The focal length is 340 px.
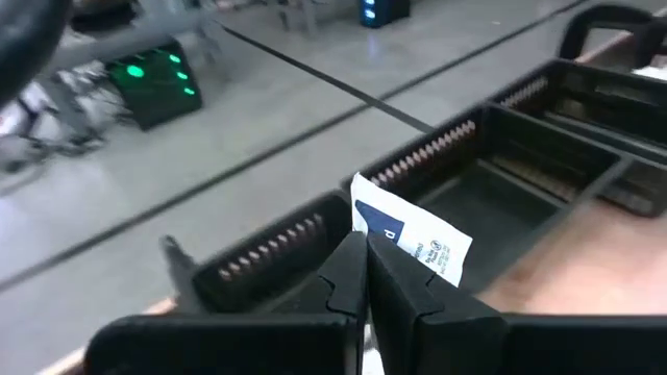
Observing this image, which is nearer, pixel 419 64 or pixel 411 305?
pixel 411 305

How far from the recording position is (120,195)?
1678 mm

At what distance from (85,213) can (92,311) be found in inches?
24.83

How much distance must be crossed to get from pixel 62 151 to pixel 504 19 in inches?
138.11

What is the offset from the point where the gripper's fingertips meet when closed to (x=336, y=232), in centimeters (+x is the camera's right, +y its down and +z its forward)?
(-1.0, 1.1, 13.0)

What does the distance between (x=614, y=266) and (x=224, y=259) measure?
25.0 cm

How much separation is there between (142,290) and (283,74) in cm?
185.8

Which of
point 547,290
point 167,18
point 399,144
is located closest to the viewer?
point 547,290

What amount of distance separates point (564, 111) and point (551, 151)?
121 millimetres

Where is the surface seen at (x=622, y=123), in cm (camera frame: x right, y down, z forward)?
(26.0, -6.1, 30.2)

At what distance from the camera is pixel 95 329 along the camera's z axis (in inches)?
44.90

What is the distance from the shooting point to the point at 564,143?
0.241 m

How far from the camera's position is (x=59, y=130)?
220.9cm

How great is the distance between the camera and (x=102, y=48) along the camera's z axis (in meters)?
2.027

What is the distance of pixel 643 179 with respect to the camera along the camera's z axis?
216mm

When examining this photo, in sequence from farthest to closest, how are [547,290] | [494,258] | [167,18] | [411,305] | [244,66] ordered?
1. [244,66]
2. [167,18]
3. [494,258]
4. [547,290]
5. [411,305]

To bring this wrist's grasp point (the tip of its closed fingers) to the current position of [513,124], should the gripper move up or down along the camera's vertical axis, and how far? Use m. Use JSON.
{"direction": "up", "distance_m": 0.072}

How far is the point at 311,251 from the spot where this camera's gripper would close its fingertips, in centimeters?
13.2

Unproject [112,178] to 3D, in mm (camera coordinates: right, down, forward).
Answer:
(-1203, -64, 1801)

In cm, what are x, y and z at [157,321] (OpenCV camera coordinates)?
(-1.8, 1.4, 3.5)

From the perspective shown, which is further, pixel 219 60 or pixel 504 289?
pixel 219 60

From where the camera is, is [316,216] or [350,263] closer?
[350,263]

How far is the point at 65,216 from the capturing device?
5.297 ft

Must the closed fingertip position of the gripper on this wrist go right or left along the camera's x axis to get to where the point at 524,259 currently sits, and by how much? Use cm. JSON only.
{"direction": "right", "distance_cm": 12.0}

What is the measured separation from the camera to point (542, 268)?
224 mm

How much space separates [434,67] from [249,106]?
1.311m

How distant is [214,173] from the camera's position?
171.4 centimetres
